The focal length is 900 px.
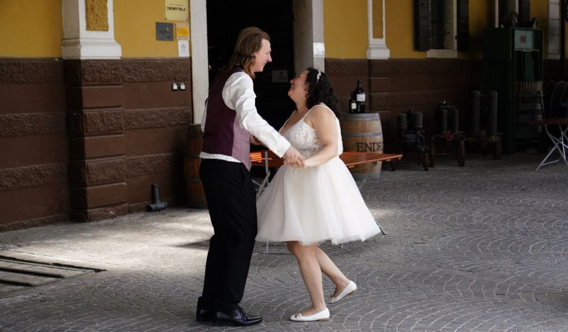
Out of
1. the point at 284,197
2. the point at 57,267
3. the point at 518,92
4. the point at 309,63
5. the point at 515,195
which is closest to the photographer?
the point at 284,197

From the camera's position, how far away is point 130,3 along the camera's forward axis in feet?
31.1

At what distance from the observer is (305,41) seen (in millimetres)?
12281

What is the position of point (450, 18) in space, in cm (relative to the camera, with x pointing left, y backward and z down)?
(-291, -1579, -258)

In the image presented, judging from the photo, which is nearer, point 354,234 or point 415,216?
point 354,234

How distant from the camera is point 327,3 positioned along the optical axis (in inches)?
496

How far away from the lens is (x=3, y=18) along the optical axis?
8406 mm

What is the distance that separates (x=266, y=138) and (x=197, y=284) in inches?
67.5

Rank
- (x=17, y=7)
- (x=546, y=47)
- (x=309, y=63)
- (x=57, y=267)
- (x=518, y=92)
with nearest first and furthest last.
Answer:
(x=57, y=267) → (x=17, y=7) → (x=309, y=63) → (x=518, y=92) → (x=546, y=47)

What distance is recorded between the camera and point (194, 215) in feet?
31.1

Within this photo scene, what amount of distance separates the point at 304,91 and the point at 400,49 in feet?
30.5

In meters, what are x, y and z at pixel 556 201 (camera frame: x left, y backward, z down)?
(-2.99, -9.93, 0.39)

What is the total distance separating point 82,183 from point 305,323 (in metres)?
4.40

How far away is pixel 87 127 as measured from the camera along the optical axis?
29.5 feet

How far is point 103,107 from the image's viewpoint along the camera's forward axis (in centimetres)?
914

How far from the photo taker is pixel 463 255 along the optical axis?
7.15 metres

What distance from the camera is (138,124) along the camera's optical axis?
9672 mm

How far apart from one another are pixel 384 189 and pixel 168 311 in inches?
232

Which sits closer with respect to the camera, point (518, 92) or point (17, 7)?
point (17, 7)

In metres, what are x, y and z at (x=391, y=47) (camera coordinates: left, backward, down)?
(-1.70, -14.29, -1.87)

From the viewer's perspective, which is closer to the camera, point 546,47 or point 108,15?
point 108,15

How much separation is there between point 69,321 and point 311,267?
147 cm

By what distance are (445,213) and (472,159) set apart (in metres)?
5.60
